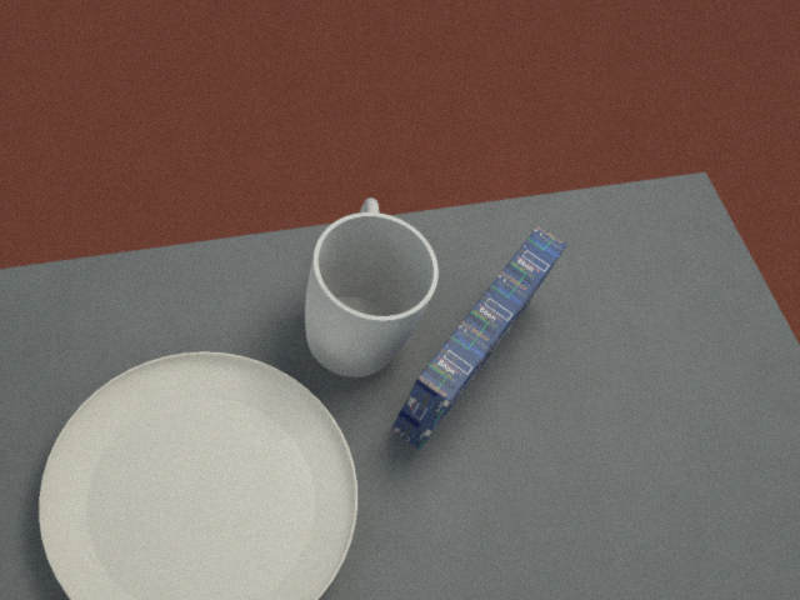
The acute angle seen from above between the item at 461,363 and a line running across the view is 55 degrees.
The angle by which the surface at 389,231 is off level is 90 degrees.
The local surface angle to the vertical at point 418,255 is 0 degrees.
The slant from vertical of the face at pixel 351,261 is 4 degrees.
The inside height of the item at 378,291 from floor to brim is 10.8cm.
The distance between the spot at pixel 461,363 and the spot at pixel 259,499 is 17.8cm.
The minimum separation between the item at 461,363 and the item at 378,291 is 2.7cm.
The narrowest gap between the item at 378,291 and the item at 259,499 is 3.0cm.
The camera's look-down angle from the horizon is 58 degrees.
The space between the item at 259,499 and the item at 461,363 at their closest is 4.4cm.
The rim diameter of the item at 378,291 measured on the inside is 8.5cm.
